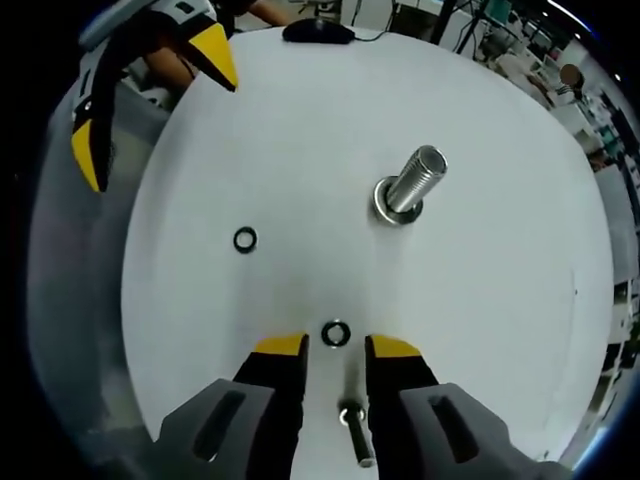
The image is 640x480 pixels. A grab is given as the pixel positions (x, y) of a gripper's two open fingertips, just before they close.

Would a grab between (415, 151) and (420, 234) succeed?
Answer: Yes

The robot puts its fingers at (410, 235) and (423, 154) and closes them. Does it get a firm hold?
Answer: Yes

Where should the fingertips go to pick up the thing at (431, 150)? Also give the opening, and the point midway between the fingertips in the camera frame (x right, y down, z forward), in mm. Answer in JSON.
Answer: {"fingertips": [[381, 167], [434, 212]], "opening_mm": 41, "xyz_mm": [47, -32, 114]}

